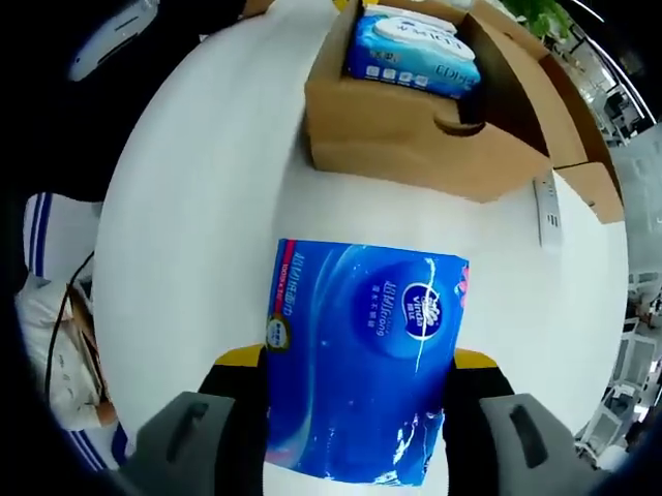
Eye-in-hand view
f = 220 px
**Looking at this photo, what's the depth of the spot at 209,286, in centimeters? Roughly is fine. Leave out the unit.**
15

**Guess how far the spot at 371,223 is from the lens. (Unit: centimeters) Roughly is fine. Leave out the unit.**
17

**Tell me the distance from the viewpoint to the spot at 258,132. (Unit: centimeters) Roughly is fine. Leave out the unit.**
17

